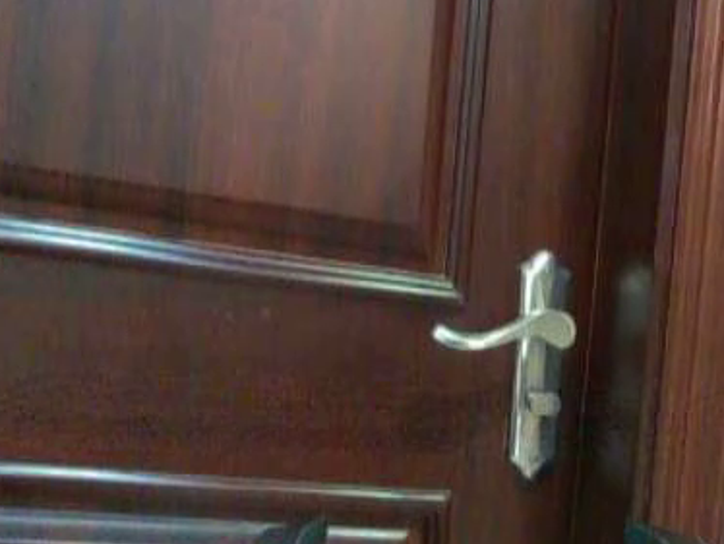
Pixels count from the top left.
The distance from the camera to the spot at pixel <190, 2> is 521 millimeters.
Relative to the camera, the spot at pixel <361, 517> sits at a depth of 535 millimeters.
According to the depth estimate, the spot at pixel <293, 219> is 529 millimeters from the camera.
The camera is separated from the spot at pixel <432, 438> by 538 millimeters.
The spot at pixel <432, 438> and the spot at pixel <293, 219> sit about 181 millimeters from each other.
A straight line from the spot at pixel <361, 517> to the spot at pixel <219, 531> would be 114 millimeters long.
